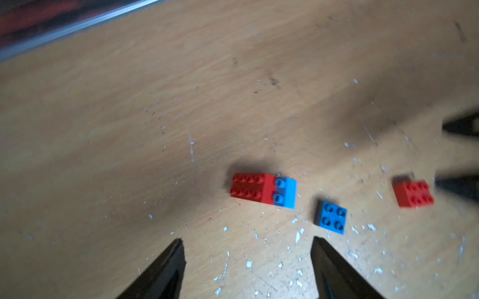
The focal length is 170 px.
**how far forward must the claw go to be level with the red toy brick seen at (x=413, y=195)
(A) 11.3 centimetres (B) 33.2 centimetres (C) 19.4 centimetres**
A

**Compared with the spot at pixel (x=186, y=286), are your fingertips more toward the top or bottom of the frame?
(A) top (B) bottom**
A

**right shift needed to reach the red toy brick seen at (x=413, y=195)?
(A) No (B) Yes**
B

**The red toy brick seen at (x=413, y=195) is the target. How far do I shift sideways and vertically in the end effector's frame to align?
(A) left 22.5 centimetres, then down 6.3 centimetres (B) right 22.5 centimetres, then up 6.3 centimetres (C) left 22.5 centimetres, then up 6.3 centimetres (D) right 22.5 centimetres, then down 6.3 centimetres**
D

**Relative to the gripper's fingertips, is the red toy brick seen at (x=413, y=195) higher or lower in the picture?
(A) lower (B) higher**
B

